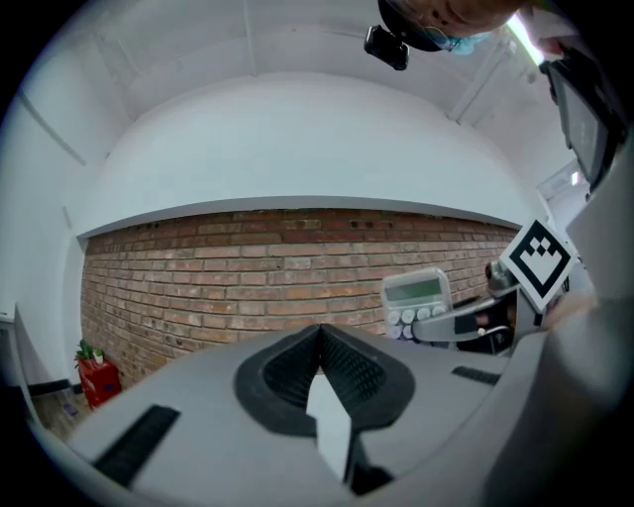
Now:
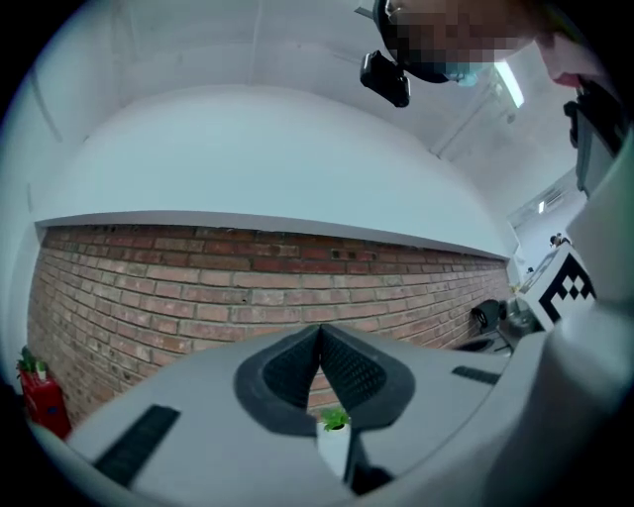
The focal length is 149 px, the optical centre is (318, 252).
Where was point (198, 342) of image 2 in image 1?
[243, 303]
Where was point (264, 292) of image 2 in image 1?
[294, 259]
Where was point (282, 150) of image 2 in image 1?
[297, 136]
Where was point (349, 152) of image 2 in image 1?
[360, 129]
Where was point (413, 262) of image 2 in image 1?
[430, 230]
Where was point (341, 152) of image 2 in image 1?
[352, 130]
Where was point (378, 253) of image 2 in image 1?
[395, 221]
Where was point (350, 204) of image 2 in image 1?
[363, 178]
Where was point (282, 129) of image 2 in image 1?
[294, 115]
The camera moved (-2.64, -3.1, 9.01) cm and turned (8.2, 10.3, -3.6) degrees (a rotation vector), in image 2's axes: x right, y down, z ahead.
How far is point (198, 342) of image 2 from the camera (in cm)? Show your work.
In image 1: (243, 303)
Lens distortion: too large to triangulate
Estimated depth ≈ 35.0 cm
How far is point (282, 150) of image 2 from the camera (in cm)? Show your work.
In image 1: (297, 136)
Lens distortion: too large to triangulate
Estimated depth ≈ 57.2 cm
